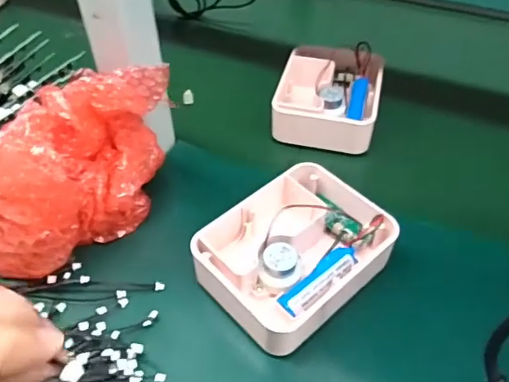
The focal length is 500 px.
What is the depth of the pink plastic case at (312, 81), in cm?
51.2
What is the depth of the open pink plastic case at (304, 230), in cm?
36.9
